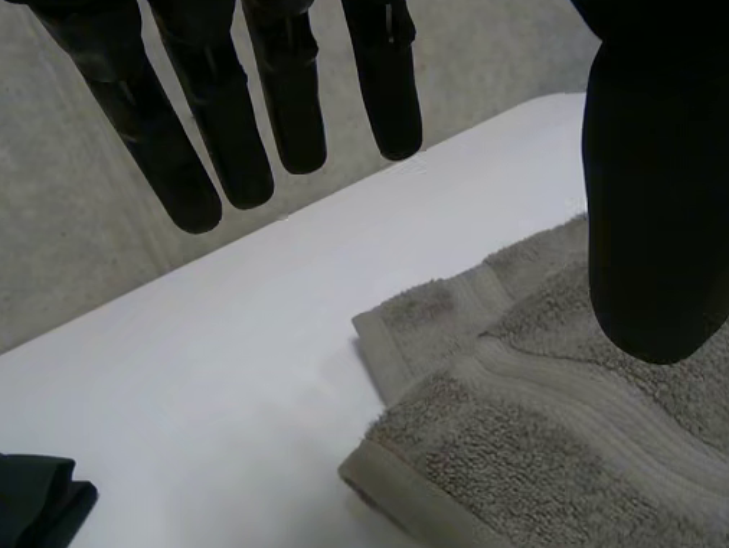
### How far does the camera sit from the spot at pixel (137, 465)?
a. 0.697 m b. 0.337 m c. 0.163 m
b. 0.337 m

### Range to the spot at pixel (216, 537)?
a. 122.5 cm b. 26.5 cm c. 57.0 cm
b. 26.5 cm

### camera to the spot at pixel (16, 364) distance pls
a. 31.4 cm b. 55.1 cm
b. 55.1 cm

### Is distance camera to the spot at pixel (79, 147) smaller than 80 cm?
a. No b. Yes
b. Yes

